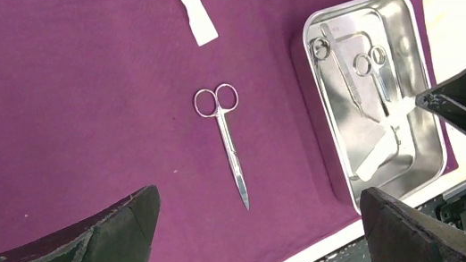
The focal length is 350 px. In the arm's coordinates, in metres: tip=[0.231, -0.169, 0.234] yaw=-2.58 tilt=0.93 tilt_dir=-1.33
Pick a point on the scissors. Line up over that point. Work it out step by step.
Scissors: at (220, 111)
Where the gripper would land: (176, 169)
Error right in the picture ≈ 0.046 m
Error up in the picture ≈ 0.060 m
Picture right, in the arm's axes = (cos(yaw), sin(yaw)) = (cos(-2.58), sin(-2.58)) = (-0.846, -0.533)
Picture up, in the arm's axes = (-sin(yaw), cos(yaw)) = (0.533, -0.846)
Move = error right × picture right + error up × picture up = 0.046 × (-0.846, -0.533) + 0.060 × (0.533, -0.846) = (-0.007, -0.075) m
Target = tip + move = (0.231, -0.169) + (-0.007, -0.075) = (0.224, -0.244) m
Length of the move = √((-0.007)² + (-0.075)²) = 0.075 m
Lined up before the move (within 0.02 m)? 0.075 ≥ 0.02, so no
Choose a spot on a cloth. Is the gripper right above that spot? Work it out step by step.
Cloth: at (87, 65)
Where the gripper would land: (176, 169)
Error right in the picture ≈ -0.081 m
Error up in the picture ≈ 0.096 m
Picture right, in the arm's axes = (cos(yaw), sin(yaw)) = (cos(-2.58), sin(-2.58)) = (-0.846, -0.533)
Picture up, in the arm's axes = (-sin(yaw), cos(yaw)) = (0.533, -0.846)
Move = error right × picture right + error up × picture up = -0.081 × (-0.846, -0.533) + 0.096 × (0.533, -0.846) = (0.120, -0.038) m
Target = tip + move = (0.231, -0.169) + (0.120, -0.038) = (0.351, -0.207) m
Length of the move = √(0.120² + (-0.038)²) = 0.126 m
Lined up (within 0.02 m)? 0.126 ≥ 0.02, so no
